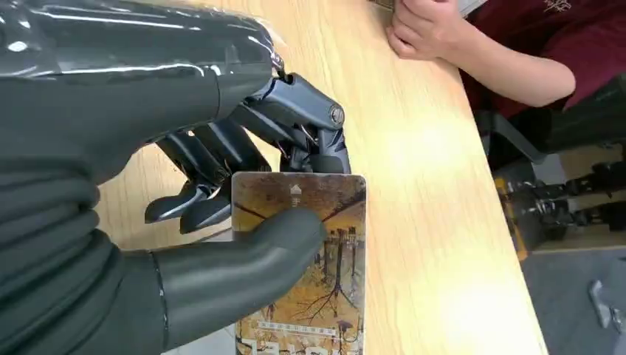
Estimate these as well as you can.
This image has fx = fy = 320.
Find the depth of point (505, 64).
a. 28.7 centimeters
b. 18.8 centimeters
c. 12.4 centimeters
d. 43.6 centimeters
d
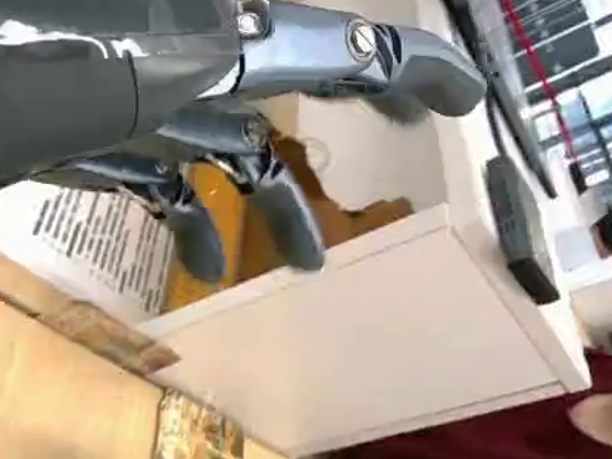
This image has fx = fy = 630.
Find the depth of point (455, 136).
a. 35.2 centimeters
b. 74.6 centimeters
a
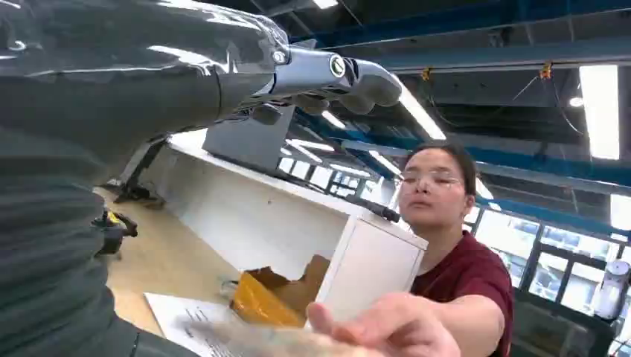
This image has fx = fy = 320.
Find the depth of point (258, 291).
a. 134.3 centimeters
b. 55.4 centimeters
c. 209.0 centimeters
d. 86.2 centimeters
b
